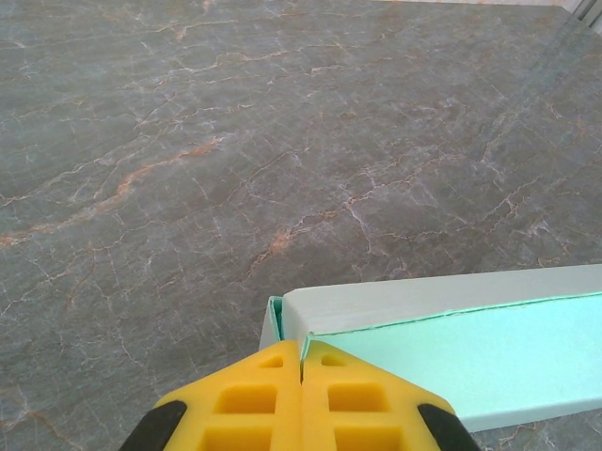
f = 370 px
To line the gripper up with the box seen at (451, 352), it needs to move 4.2 centimetres right.
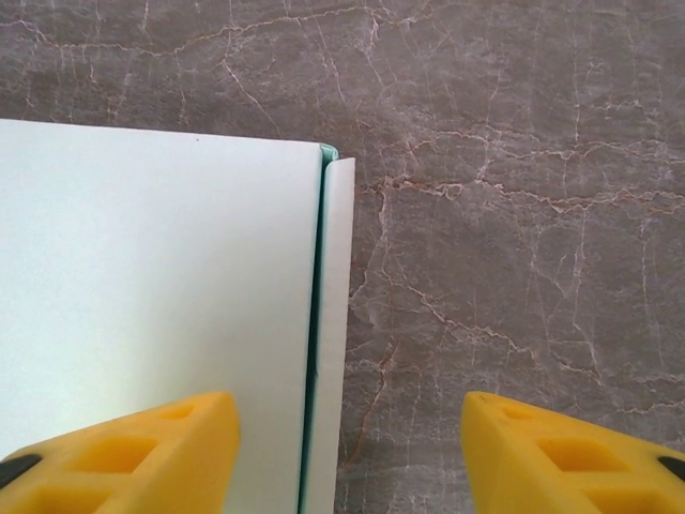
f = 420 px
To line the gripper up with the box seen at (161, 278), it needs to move 4.5 centimetres left.
